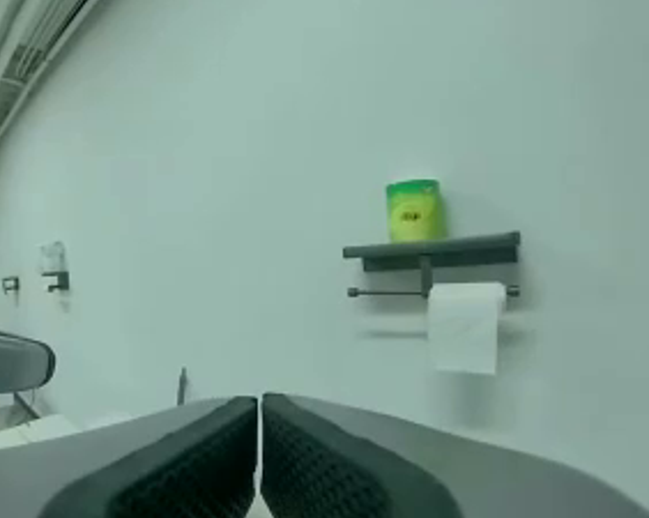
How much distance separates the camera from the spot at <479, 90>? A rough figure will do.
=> 576 millimetres from the camera.
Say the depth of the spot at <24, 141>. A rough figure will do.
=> 1996 millimetres.
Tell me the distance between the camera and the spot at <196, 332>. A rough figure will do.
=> Depth: 975 millimetres.
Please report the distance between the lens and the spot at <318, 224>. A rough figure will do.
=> It's about 756 millimetres away.
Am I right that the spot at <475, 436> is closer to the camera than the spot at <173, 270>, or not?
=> Yes.
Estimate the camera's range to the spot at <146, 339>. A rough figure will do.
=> I'd estimate 1116 millimetres.
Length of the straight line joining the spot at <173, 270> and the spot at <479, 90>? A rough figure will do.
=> My estimate is 943 millimetres.
